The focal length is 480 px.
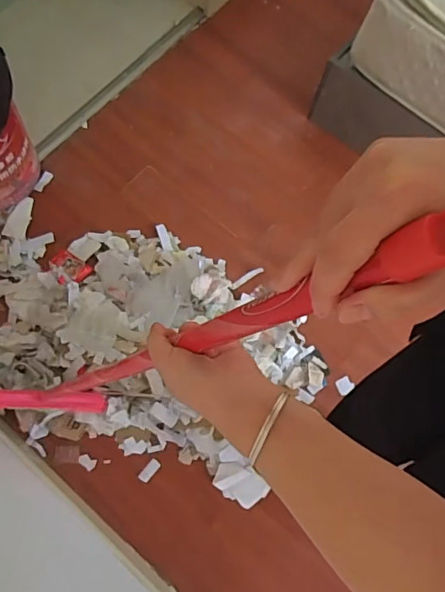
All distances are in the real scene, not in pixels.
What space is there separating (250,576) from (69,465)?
0.510 metres

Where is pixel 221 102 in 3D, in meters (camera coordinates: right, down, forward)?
(-0.006, -0.622, 1.535)

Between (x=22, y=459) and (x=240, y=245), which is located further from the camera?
(x=240, y=245)

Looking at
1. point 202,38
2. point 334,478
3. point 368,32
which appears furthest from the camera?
point 202,38

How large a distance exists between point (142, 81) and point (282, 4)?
63.5cm

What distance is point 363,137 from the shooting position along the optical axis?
1.433m

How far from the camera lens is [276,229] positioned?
1.425m

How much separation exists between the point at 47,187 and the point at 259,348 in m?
0.792

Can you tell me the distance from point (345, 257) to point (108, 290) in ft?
3.637

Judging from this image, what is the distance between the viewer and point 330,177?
1506 millimetres

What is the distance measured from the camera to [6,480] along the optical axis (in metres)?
1.015

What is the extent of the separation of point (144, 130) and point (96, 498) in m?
1.062

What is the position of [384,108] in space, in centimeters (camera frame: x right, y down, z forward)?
(44.7, -52.1, 134.8)

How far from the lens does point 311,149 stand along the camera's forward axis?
156.9 cm

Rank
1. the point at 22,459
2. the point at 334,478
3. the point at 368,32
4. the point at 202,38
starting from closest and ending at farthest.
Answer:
the point at 334,478 < the point at 22,459 < the point at 368,32 < the point at 202,38

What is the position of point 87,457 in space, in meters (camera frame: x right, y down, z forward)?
(-0.343, 0.410, 1.190)

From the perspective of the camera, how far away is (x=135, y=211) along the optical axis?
1.410 metres

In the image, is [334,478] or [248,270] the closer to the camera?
[334,478]

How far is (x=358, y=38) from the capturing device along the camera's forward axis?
126.4 cm

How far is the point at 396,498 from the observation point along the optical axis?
0.315 metres

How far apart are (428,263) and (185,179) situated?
1.297 metres

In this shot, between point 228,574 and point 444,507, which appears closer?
point 444,507

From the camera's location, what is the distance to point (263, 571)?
1.143 metres
